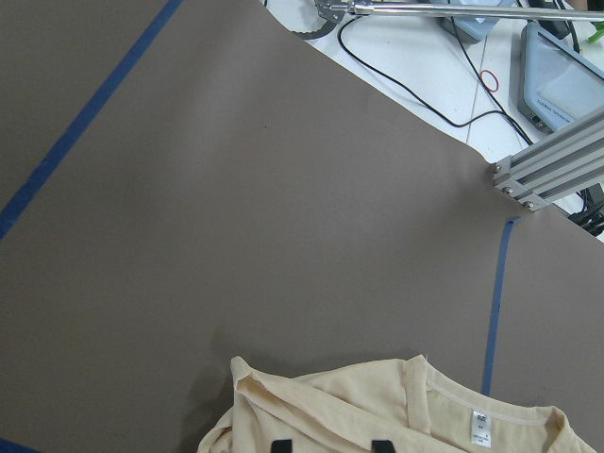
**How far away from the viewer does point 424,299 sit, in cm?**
39.6 centimeters

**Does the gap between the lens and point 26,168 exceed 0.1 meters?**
yes

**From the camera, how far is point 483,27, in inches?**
28.7 inches

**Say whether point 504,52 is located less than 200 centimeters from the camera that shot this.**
yes

